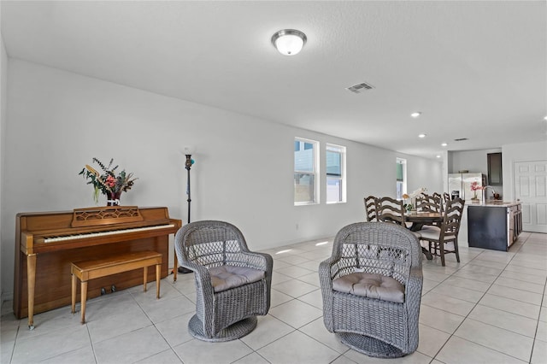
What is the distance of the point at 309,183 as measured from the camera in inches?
245

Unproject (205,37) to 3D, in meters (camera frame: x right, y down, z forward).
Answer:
(-0.60, -1.27, 2.39)

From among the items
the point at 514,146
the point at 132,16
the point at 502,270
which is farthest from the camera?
the point at 514,146

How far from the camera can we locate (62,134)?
10.0 feet

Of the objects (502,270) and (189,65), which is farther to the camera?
(502,270)

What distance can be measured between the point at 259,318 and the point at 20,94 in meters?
3.28

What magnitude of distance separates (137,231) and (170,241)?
977mm

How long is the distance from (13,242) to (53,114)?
139 centimetres

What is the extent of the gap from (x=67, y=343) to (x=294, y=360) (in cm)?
169

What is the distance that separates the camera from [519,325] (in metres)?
2.30

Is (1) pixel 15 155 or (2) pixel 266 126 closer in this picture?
(1) pixel 15 155

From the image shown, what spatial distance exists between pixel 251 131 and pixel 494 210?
15.8 ft

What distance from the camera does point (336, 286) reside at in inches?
78.7

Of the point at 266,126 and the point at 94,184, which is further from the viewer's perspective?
the point at 266,126

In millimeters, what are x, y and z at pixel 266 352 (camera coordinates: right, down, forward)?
(-51, 1204, 1924)

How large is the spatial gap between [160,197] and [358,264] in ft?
9.07

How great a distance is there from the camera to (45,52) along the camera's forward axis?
267 cm

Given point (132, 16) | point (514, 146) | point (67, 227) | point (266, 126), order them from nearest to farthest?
point (132, 16) → point (67, 227) → point (266, 126) → point (514, 146)

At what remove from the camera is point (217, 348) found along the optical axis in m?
1.97

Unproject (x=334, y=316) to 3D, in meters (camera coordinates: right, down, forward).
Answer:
(0.45, 0.99, 2.00)

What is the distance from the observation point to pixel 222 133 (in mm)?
4512

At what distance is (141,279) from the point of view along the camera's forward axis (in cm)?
325

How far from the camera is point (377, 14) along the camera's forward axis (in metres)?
2.06
